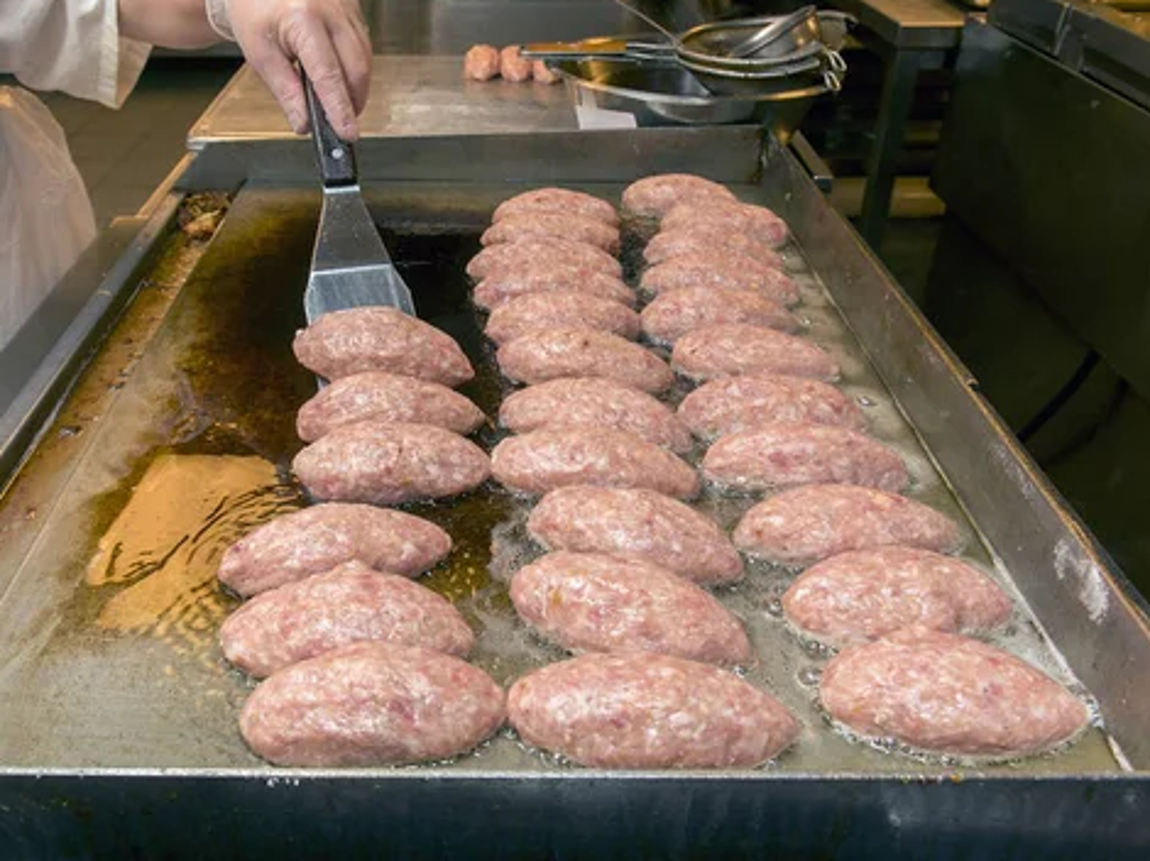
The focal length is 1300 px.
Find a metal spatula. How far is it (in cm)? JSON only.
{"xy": [346, 233], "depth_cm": 104.6}
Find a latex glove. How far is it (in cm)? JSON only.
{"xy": [294, 35], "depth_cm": 102.8}
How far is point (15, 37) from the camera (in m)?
1.078
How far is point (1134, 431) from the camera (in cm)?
138.0
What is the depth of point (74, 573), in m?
0.812
